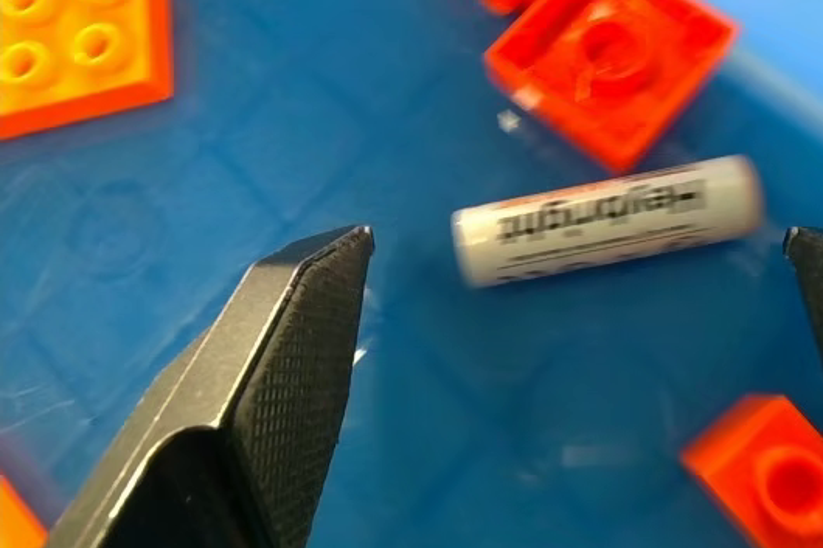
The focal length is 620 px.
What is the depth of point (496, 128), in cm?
12.0
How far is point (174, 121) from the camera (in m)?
0.128
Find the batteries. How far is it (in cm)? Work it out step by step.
Location: (609, 222)
Endpoints: (455, 252), (761, 191)
Apparent size = sqrt((761 - 455)^2 + (252 - 191)^2) = 312 px
True size: about 5.3 cm
Distance = focal length * true size / apparent size = 620 * 5.3 / 312 = 10.5 cm
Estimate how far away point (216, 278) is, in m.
0.116
